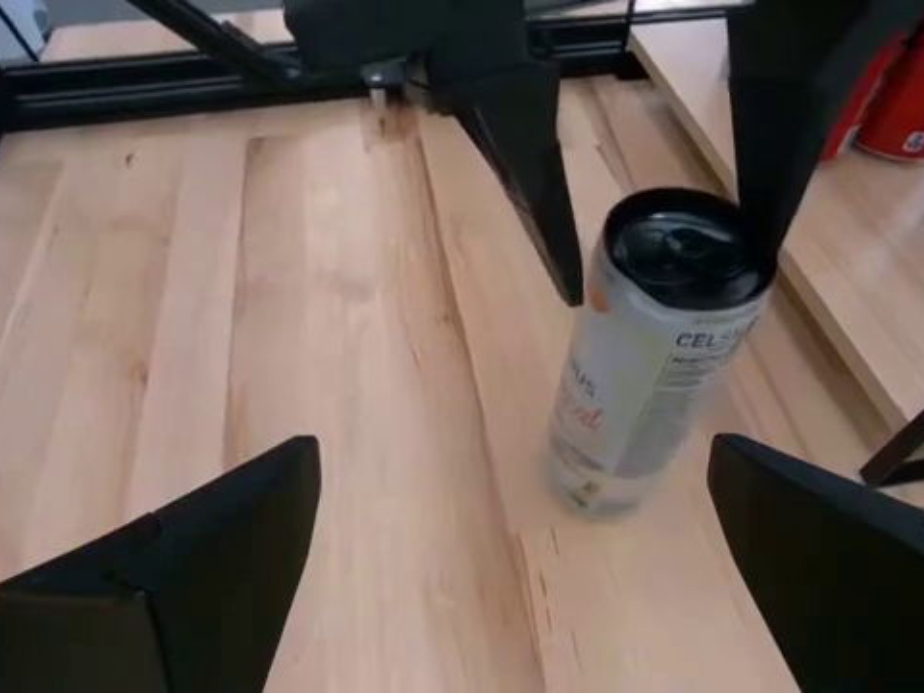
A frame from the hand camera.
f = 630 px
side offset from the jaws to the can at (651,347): Right by 5 cm.
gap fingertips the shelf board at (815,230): 34 cm.
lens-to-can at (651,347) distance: 20 cm.
